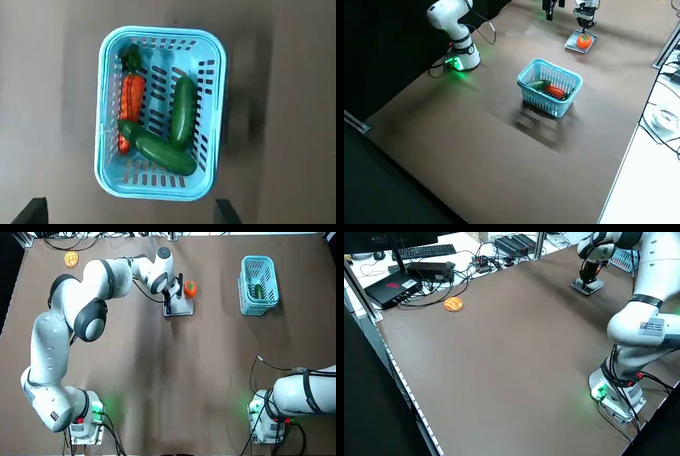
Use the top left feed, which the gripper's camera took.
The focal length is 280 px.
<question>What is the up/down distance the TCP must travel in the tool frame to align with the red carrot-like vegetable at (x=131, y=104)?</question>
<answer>up 0.3 cm</answer>
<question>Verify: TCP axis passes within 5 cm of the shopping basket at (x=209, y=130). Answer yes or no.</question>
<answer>no</answer>
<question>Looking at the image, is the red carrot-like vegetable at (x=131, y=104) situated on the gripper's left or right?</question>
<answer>left</answer>
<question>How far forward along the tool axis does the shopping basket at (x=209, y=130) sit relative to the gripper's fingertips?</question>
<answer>approx. 32.1 cm</answer>
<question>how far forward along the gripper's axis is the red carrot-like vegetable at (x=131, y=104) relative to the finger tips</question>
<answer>approx. 40.9 cm</answer>
